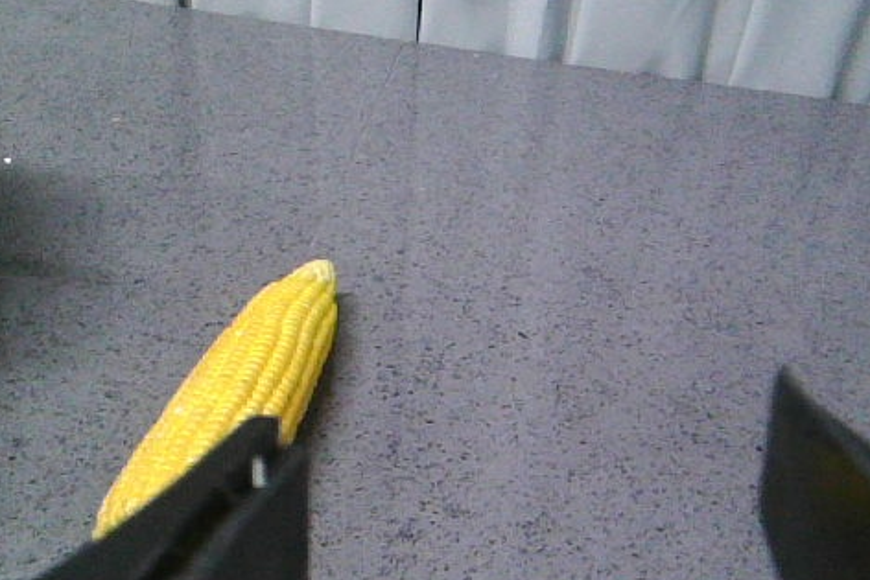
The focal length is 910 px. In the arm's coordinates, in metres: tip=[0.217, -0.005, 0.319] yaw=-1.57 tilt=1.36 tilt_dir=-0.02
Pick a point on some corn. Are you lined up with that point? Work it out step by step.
Corn: pixel (262, 367)
Where the gripper would land if it went straight down: below the image
Offset right in the image ≈ -0.090 m
Offset up in the image ≈ 0.196 m
Image right, in the arm's axes = (cos(yaw), sin(yaw)) = (cos(-1.57), sin(-1.57)) = (0.001, -1.000)
Image up, in the arm's axes = (-sin(yaw), cos(yaw)) = (1.000, 0.001)
Move = offset right * image right + offset up * image up = -0.090 * (0.001, -1.000) + 0.196 * (1.000, 0.001) = (0.196, 0.090) m
Target = tip + move = (0.217, -0.005) + (0.196, 0.090) = (0.413, 0.085) m
Distance to move = sqrt(0.196^2 + 0.090^2) = 0.216 m
Lined up (within 0.02 m)? 0.216 >= 0.02, so no
